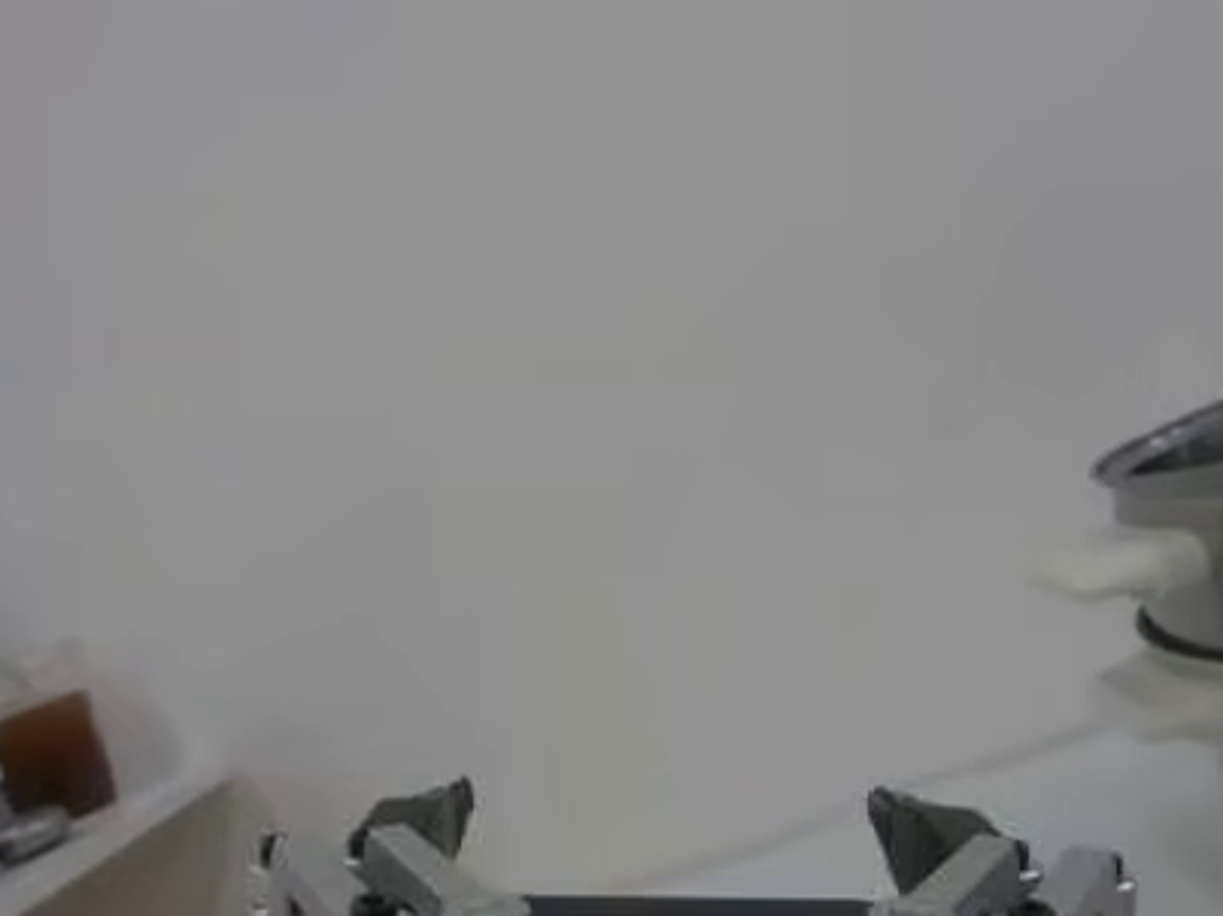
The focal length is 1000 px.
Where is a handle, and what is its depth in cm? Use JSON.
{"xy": [1133, 559], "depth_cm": 37.1}
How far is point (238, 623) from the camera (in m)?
0.77
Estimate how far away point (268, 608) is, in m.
0.76
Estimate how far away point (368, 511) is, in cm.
74.6
